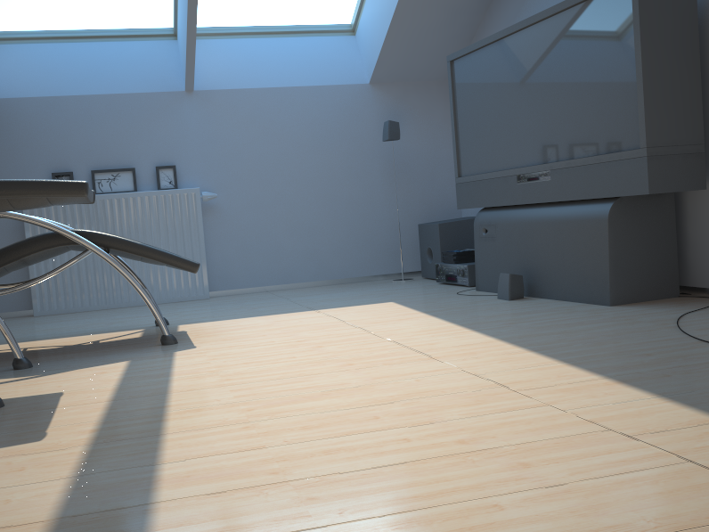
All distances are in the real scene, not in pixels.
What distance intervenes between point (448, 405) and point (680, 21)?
2.29 meters

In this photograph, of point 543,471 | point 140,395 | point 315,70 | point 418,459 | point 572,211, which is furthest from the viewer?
point 315,70

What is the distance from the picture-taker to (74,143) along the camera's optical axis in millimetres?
5451

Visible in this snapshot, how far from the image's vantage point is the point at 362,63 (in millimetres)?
6115

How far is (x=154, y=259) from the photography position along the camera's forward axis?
3554 mm

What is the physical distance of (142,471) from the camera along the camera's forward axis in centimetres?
165

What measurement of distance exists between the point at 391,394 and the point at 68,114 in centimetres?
410

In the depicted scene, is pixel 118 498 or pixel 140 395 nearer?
pixel 118 498

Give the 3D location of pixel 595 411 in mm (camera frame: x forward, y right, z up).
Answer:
(1877, 565, -341)

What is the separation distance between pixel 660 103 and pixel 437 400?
200 cm

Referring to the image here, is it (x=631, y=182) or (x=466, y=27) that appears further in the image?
(x=466, y=27)

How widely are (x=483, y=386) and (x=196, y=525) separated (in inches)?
43.1

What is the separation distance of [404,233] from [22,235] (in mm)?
2793

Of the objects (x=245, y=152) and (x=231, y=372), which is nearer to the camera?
(x=231, y=372)

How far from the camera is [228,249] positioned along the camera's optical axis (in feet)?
19.0

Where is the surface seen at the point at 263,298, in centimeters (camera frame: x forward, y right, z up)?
(532, -62, -22)

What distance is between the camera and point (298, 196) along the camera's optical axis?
5.91 meters

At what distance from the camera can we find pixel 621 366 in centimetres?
235

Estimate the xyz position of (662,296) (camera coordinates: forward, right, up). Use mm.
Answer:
(3752, 1437, -142)

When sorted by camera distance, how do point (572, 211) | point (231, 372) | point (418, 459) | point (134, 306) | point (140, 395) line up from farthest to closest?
point (134, 306) > point (572, 211) > point (231, 372) > point (140, 395) > point (418, 459)

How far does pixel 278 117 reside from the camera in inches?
230

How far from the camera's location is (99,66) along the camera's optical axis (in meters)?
5.60

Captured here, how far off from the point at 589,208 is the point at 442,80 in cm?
272
